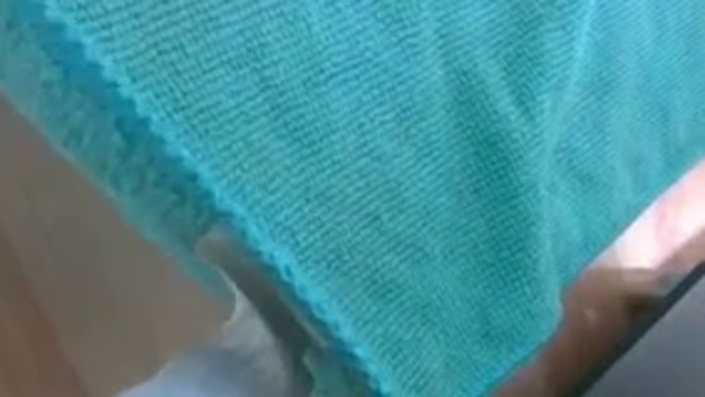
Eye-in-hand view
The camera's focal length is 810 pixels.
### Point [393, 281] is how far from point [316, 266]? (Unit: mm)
21 millimeters

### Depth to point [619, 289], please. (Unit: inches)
9.1 inches

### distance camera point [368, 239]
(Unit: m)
0.165 meters

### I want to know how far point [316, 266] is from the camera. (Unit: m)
0.156 meters

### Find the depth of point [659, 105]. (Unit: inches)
9.7 inches

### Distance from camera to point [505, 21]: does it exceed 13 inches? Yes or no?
no

